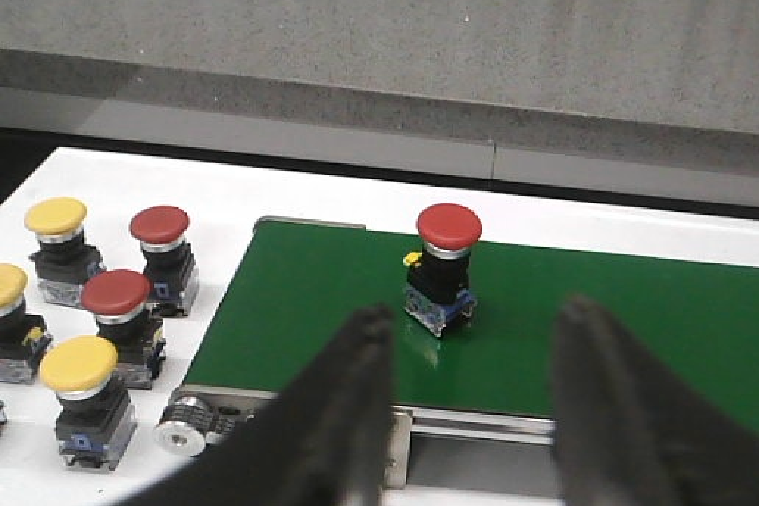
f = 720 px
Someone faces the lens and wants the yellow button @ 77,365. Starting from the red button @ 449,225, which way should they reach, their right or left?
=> right
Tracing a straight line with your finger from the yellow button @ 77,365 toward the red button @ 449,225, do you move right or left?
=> right
